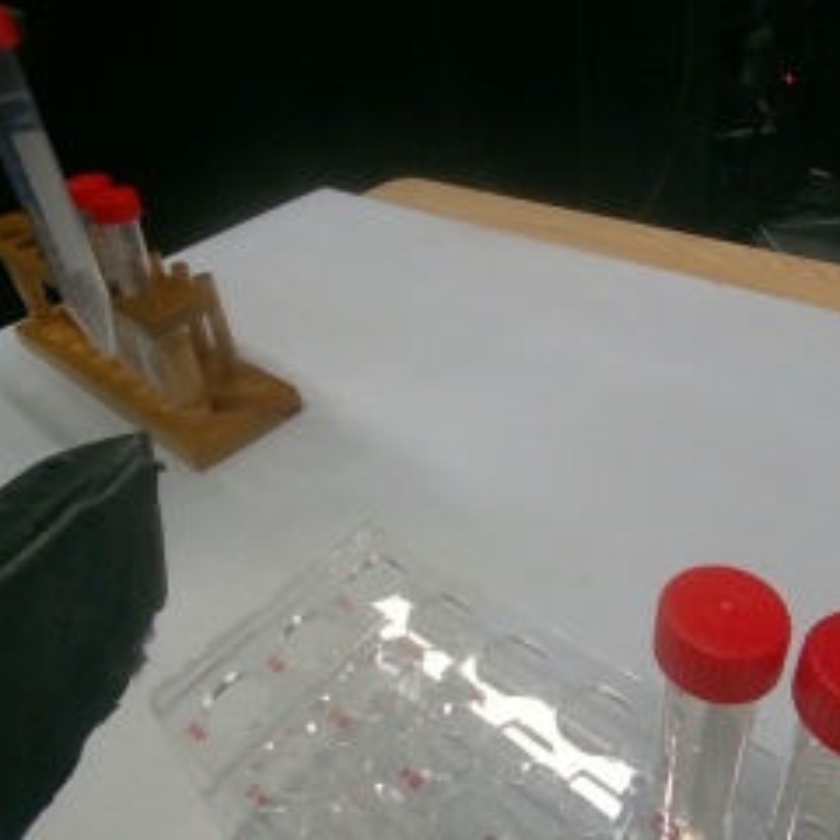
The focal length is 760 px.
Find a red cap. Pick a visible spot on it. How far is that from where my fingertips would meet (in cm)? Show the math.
Where the fingertips would meet: pixel (514, 463), depth ≈ 11.2 cm
Red cap: pixel (719, 610), depth ≈ 12.2 cm
Forward = object depth − fingertip depth = 12.2 − 11.2 = 1.0 cm
Right of the fingertips ≈ 3.4 cm
Down from the fingertips ≈ 2.4 cm
Distance = √(forward² + right² + down²) = √(1.0² + 3.4² + 2.4²) = 4.3 cm
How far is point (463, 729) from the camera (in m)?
0.174
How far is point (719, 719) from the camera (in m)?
0.125
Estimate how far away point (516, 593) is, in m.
0.293
